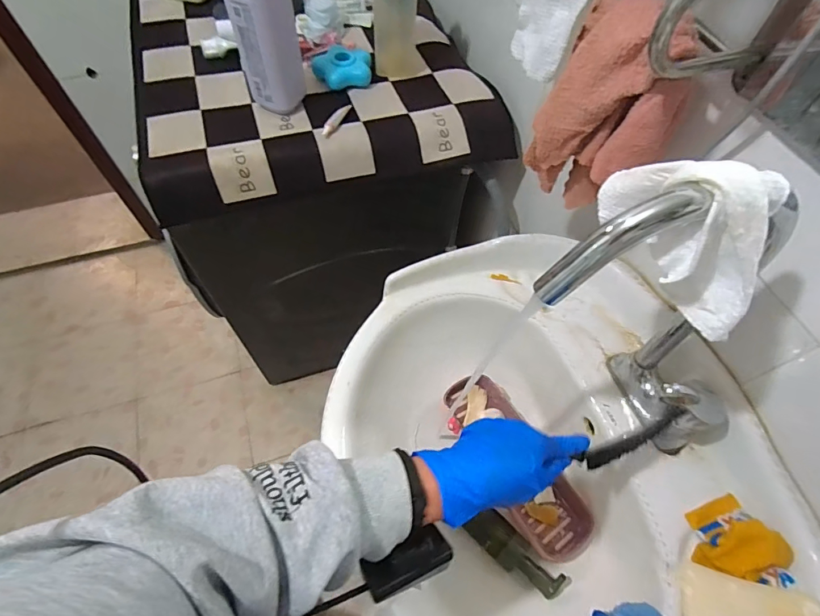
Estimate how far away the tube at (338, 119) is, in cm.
68.0
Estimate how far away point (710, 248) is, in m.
0.264
